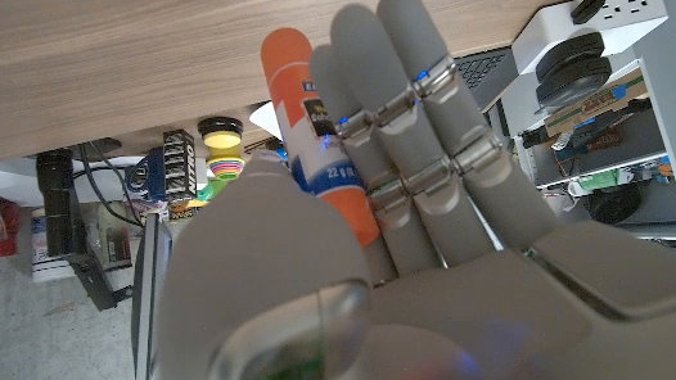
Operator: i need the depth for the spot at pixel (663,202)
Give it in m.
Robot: ~1.437 meters
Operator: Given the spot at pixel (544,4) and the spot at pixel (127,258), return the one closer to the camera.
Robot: the spot at pixel (544,4)
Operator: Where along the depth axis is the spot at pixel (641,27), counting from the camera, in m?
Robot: ~0.330 meters
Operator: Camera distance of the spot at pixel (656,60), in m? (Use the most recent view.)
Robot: ~1.026 meters
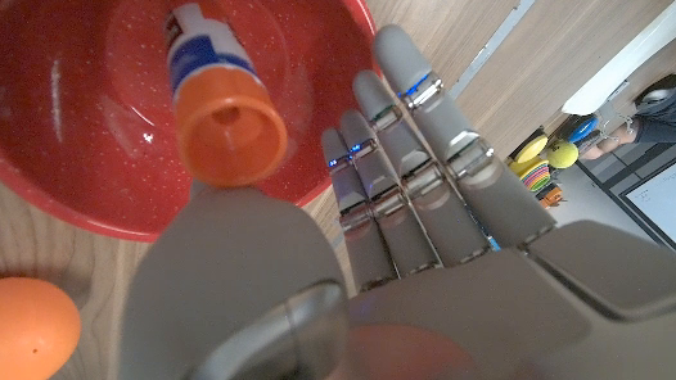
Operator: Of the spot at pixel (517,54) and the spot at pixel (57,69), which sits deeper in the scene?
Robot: the spot at pixel (517,54)
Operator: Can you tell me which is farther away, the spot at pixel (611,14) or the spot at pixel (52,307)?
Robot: the spot at pixel (611,14)
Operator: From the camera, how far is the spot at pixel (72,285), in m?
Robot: ~0.250 meters
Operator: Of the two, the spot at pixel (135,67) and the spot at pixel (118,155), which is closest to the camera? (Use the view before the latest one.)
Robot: the spot at pixel (135,67)
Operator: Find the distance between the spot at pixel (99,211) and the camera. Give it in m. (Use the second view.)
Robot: ~0.147 meters
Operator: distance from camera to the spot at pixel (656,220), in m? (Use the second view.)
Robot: ~1.321 meters
